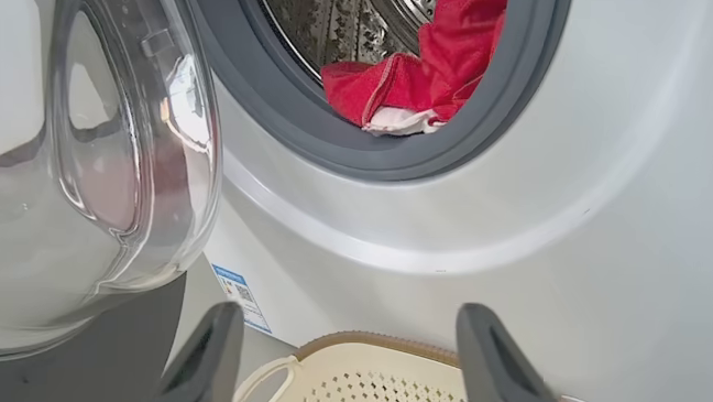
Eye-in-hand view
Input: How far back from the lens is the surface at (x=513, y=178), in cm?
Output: 36.7 centimetres
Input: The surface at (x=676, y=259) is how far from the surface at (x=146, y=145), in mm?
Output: 303 millimetres
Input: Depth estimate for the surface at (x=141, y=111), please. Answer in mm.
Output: 305 millimetres
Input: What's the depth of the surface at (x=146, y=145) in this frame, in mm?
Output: 305 millimetres
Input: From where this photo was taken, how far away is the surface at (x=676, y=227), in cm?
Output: 29.6 centimetres
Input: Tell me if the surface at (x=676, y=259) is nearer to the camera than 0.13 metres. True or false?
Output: false
